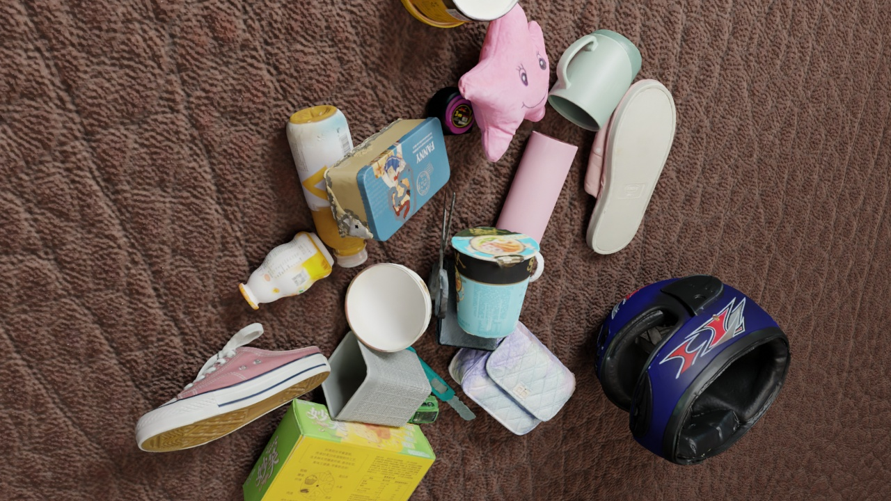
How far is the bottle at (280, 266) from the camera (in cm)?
75.4
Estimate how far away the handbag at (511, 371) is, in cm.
97.6
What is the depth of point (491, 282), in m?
0.766
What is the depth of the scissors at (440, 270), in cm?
81.9
